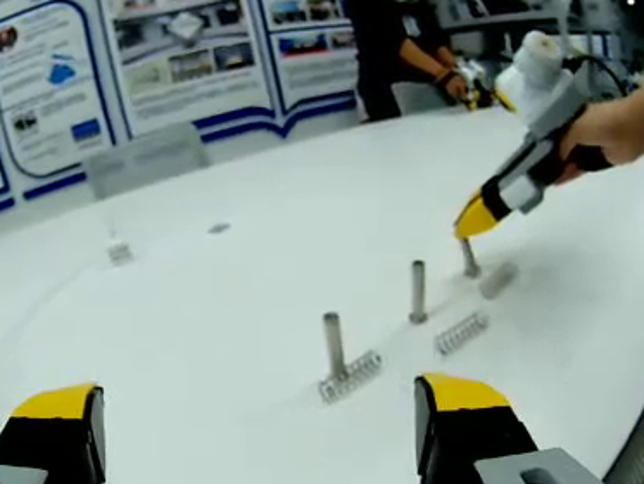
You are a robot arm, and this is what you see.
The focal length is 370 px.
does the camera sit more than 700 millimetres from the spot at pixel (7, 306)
No
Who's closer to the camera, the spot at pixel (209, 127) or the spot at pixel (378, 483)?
The spot at pixel (378, 483)
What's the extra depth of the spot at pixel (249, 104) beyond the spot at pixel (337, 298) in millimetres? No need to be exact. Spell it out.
One thousand eight hundred forty-nine millimetres
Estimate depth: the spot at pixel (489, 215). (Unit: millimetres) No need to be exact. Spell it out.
Three hundred eleven millimetres
